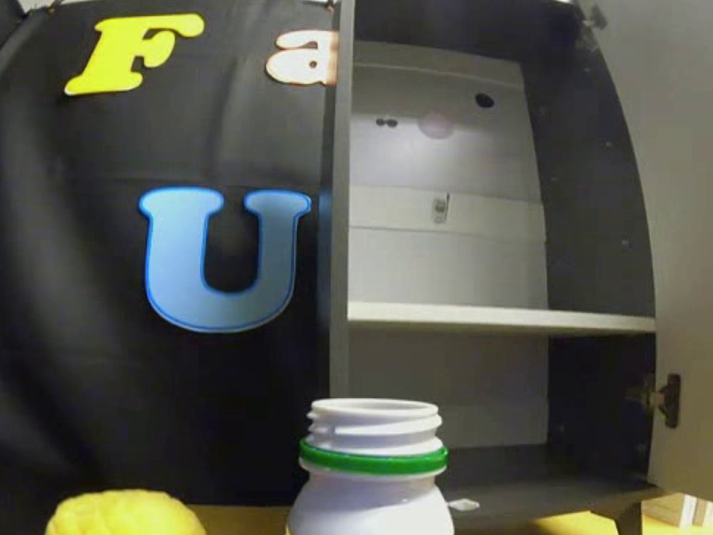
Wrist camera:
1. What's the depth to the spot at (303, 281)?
About 85.5 cm from the camera.
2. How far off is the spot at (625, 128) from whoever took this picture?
Somewhere near 52.6 cm.
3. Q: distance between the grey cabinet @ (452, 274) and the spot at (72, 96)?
They're about 90.5 cm apart.
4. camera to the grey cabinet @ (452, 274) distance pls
Around 71.6 cm.
